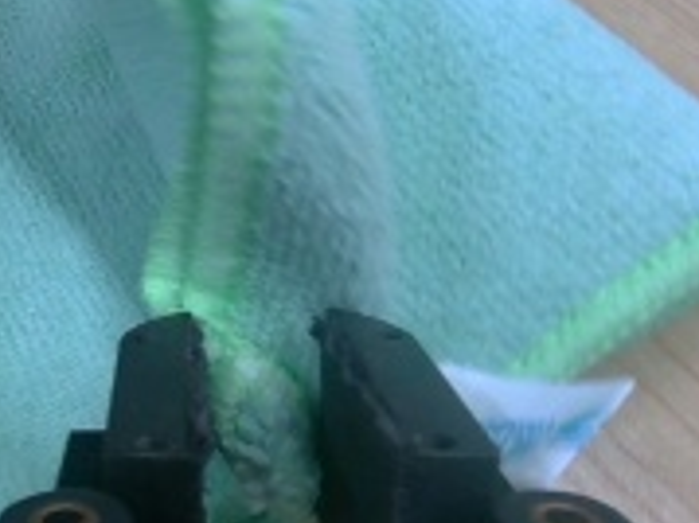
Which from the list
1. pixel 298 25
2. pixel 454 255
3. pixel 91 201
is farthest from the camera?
pixel 91 201

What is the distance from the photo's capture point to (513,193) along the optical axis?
0.451ft

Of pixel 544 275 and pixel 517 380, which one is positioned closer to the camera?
pixel 517 380

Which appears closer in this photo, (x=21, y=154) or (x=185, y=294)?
(x=185, y=294)

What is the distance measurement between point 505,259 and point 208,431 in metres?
0.060

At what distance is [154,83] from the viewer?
0.114 m

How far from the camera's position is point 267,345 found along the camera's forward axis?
0.323ft

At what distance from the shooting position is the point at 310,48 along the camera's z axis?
9.5 centimetres

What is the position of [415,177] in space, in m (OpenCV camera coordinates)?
(0.010, -0.013, 0.140)

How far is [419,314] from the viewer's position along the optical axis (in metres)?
0.115

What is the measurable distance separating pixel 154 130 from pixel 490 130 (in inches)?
2.10

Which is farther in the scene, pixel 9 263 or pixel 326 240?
pixel 9 263

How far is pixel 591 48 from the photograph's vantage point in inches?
5.90

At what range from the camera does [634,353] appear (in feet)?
0.458

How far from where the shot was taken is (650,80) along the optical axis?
0.147 metres

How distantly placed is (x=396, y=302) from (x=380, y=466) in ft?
0.143

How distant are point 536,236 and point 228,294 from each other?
5.4 cm

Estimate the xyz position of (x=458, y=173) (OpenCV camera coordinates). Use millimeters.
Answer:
(16, -13, 140)

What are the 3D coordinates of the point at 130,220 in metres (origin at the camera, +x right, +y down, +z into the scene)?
(-0.037, -0.007, 0.143)

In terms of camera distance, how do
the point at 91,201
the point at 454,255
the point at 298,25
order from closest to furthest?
the point at 298,25
the point at 454,255
the point at 91,201

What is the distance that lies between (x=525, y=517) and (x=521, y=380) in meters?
0.035

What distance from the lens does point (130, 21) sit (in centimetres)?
11.0

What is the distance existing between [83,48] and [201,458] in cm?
11.2
